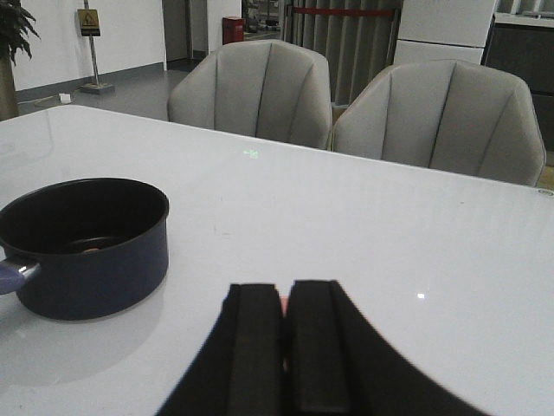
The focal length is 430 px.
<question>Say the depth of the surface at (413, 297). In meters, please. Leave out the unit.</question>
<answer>0.492</answer>
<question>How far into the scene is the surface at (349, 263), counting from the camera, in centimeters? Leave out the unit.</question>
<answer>54.8</answer>
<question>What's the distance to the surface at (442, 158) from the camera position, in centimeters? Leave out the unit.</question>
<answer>108.9</answer>
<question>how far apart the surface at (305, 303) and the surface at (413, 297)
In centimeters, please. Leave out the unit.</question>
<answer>43.2</answer>
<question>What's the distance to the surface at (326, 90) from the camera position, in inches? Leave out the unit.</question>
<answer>44.5</answer>
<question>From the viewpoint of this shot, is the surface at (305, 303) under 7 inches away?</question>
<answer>yes</answer>
